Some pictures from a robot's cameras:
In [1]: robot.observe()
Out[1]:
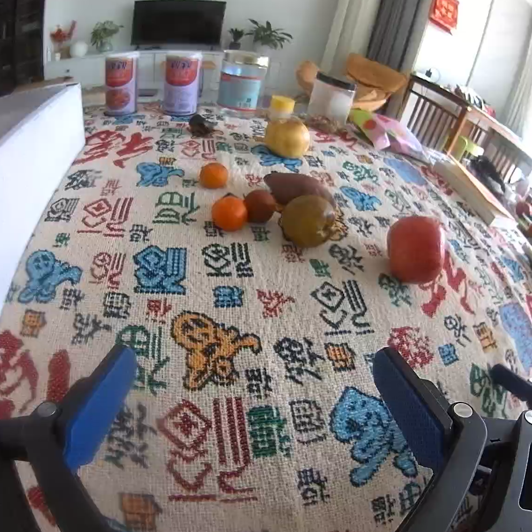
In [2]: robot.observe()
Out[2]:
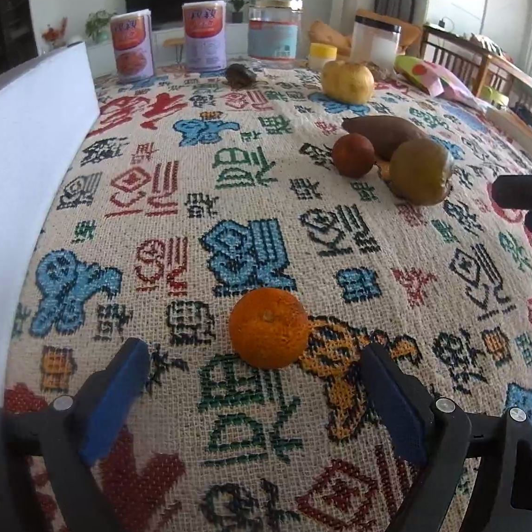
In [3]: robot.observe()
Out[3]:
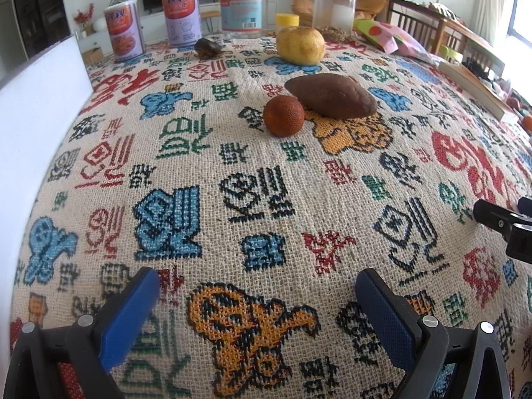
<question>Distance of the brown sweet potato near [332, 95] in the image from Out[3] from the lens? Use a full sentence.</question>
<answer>The scene depth at the brown sweet potato near [332, 95] in the image from Out[3] is 6.8 in.</answer>
